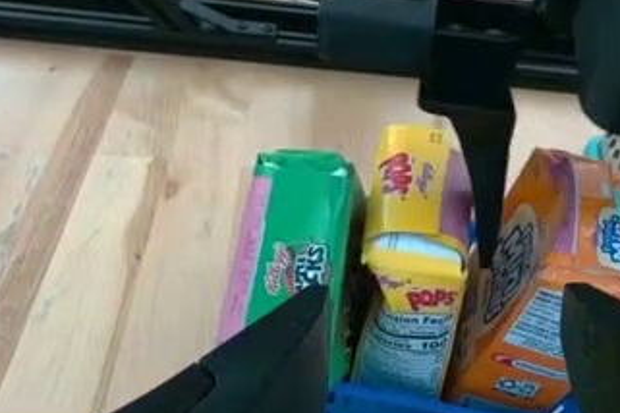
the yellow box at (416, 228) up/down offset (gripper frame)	3.0 centimeters down
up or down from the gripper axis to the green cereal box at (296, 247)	down
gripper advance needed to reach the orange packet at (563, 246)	9.8 centimeters
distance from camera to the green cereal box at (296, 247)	19.7 centimeters
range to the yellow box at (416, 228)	21.7 centimeters
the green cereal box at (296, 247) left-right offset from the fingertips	3.8 centimeters left
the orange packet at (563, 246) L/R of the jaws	right
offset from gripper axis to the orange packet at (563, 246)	5.1 centimeters right / 3.3 centimeters down
